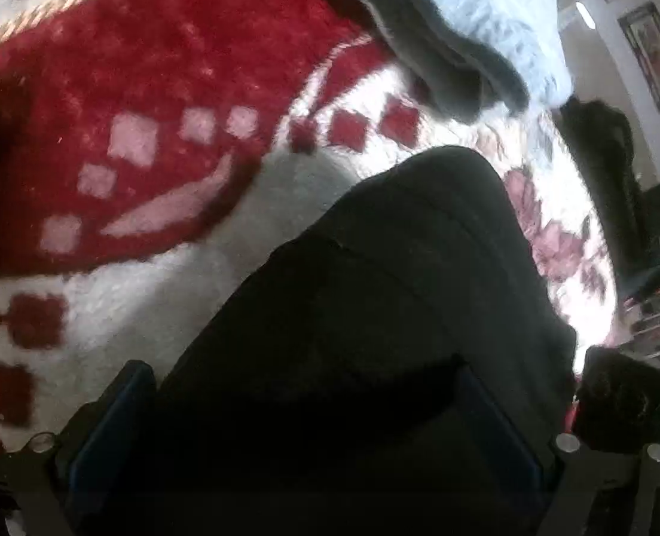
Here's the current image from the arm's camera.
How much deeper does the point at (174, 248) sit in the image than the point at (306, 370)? By about 3.4 cm.
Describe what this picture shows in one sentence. A gripper is held over a bunched black cloth item lying on a plush red and off-white patterned blanket, with light blue and grey fabric near the top.
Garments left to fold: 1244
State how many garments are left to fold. 1244 garments
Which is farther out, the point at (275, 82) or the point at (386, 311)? The point at (275, 82) is farther.
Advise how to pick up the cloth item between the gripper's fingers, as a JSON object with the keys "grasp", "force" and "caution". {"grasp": "pinch a raised fold of the cloth", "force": "gentle but firm", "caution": "avoid catching the blanket underneath"}
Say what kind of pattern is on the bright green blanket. The blanket is not green; it is red and off-white, with a pattern of flowers, small squares and curved shapes.
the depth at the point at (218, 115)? Around 15.3 cm.
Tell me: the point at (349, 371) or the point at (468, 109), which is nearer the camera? Pretty sure it's the point at (349, 371).
